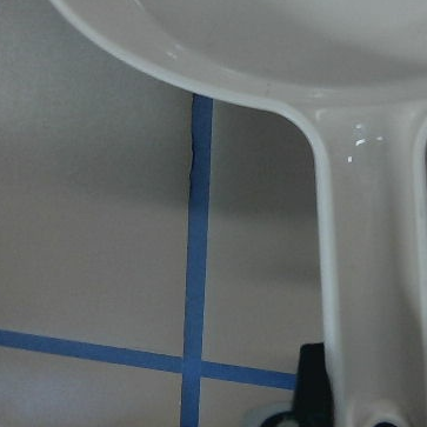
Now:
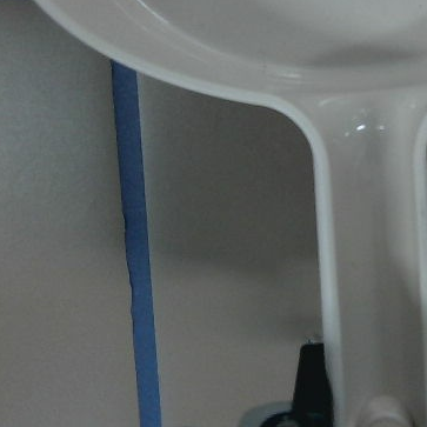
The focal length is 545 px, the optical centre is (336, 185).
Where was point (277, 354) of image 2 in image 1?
[314, 232]
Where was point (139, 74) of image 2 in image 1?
out of view
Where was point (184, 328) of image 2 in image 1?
[232, 199]
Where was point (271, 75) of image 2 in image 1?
out of view
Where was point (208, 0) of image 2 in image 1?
out of view
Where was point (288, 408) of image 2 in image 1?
on the gripper
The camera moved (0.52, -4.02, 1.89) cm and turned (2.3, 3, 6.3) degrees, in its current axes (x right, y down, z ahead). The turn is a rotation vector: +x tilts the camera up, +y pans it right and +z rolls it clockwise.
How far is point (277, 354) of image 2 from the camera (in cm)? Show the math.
In image 1: (314, 232)
Lens distortion: small
Without the rotation = (314, 232) rotated by (-2.3, -3, -6.3) degrees = (292, 258)
Disparity in y = 258 - 354 = -96 px
Pixels from centre = 258 - 185 = 73 px
Depth = (focal length * move down - pixels from centre * move ahead) / disparity = (545 * (-4.02) - 73 * 1.89) / (-96) = (-2190.9 - 137.97) / (-96) = -2328.87 / (-96) = 24.3 cm
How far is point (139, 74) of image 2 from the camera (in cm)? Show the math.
In image 1: out of view, so can't triangulate
Estimated depth ≈ 22.1 cm
